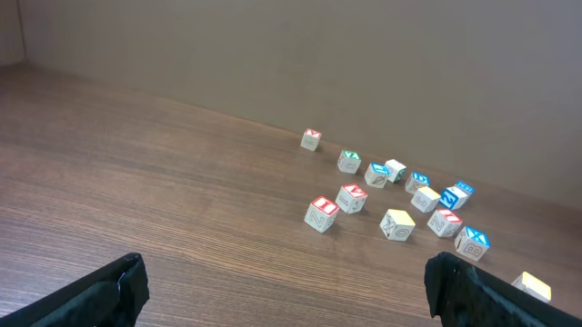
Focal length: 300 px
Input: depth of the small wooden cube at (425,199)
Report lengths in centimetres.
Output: 48.3 centimetres
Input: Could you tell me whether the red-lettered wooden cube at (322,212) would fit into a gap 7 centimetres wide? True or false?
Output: true
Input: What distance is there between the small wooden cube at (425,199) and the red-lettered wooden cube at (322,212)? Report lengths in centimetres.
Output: 21.5 centimetres
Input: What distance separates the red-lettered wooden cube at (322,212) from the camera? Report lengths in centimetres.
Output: 36.7 centimetres
